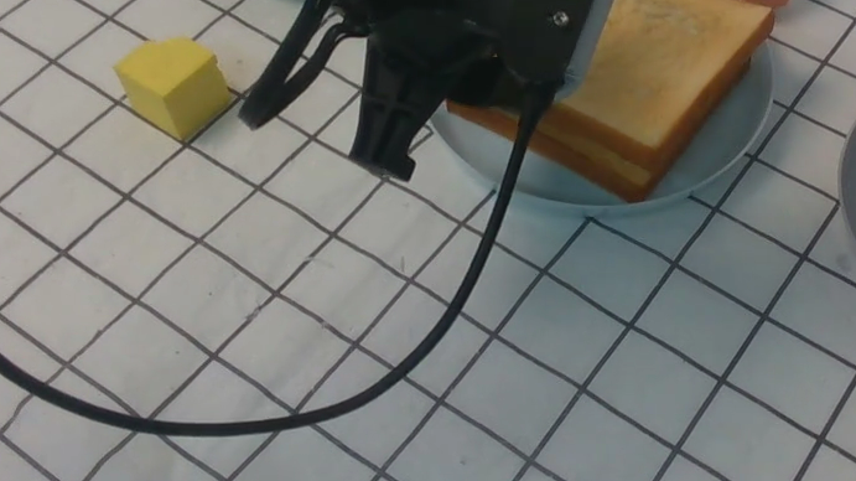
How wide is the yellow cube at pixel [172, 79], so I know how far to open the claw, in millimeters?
51 mm
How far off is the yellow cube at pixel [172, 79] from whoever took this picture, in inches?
I'd estimate 21.9 in.
